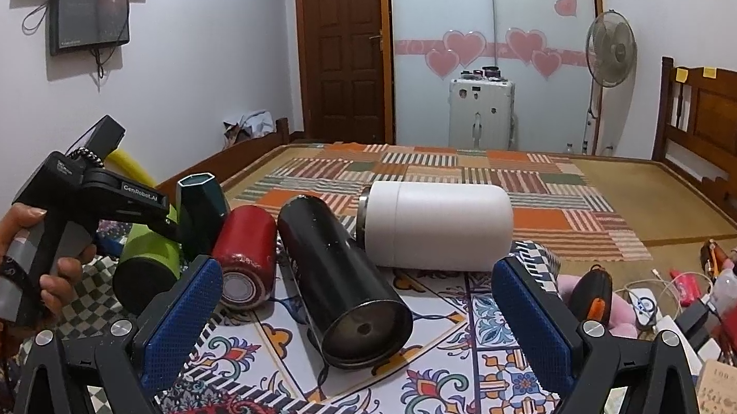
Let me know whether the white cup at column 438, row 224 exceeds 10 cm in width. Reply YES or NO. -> NO.
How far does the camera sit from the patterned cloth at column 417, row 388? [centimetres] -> Approximately 17.1 cm.
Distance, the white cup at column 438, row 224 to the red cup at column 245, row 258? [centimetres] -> Approximately 15.7 cm.
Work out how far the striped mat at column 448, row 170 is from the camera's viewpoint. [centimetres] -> Approximately 108.3 cm.
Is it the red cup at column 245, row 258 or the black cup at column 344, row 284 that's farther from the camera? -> The red cup.
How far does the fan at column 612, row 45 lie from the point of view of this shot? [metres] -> Approximately 1.178 m.
